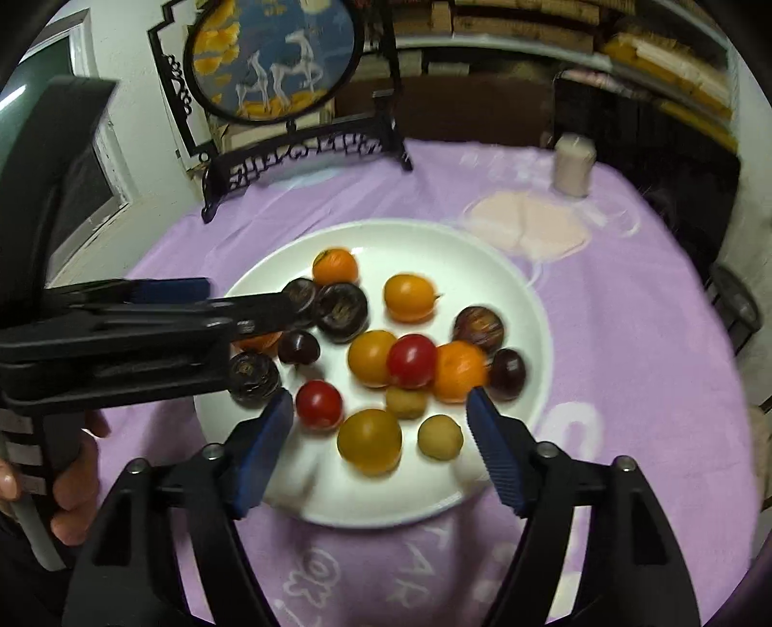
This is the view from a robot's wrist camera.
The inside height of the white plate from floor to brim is 3 cm.
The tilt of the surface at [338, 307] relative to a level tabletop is 38°.
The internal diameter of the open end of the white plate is 24 cm.
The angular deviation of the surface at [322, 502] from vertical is 34°.
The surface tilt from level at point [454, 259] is 38°.
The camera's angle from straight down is 43°.
